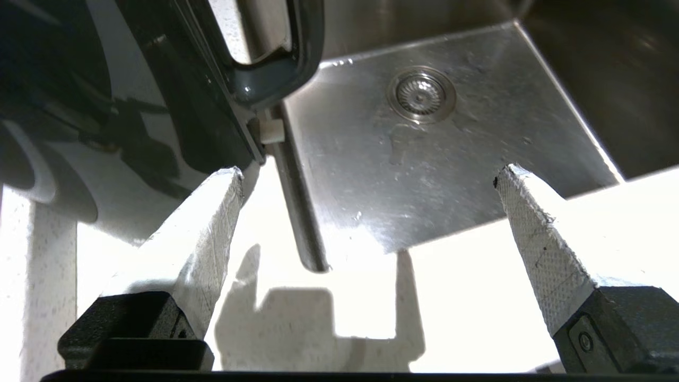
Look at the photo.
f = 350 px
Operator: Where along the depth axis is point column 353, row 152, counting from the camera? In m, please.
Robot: About 0.545 metres
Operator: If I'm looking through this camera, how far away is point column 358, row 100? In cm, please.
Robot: About 57.9 centimetres
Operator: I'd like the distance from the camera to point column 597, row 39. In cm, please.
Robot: About 48.1 centimetres
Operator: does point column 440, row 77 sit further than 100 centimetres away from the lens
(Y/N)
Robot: N
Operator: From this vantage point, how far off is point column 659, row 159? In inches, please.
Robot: About 17.6 inches
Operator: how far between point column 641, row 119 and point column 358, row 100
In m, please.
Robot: About 0.399 metres
